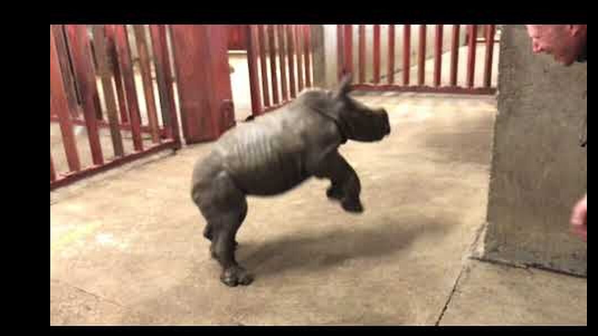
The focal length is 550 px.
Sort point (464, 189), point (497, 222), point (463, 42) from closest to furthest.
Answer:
point (497, 222), point (464, 189), point (463, 42)

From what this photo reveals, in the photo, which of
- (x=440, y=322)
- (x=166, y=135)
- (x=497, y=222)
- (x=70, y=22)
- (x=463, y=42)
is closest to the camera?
(x=70, y=22)

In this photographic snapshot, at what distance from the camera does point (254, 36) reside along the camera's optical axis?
19.6ft

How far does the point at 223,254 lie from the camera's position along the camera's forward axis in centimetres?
266

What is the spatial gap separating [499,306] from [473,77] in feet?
16.9

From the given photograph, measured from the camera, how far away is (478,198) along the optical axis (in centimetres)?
359

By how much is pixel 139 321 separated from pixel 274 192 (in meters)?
0.83

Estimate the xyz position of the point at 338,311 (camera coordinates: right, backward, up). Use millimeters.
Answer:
(174, -2395, -628)

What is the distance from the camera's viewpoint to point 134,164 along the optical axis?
4.74 m

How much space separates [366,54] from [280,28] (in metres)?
2.03

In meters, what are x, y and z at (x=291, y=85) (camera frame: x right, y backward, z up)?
(-0.09, -6.74, 1.00)

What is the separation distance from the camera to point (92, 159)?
15.5ft

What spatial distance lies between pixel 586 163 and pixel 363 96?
16.1 feet

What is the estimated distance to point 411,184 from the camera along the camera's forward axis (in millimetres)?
3926

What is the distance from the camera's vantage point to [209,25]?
4.95 metres

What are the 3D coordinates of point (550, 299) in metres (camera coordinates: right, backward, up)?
(1.11, -2.39, -0.58)

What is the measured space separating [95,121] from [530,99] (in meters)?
3.38

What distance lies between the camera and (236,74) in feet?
31.1

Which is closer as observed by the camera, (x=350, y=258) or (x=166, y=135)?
(x=350, y=258)

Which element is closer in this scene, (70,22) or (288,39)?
(70,22)

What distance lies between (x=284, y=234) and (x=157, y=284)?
81 cm

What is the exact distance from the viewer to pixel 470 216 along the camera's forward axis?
331cm

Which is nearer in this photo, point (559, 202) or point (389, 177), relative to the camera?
point (559, 202)
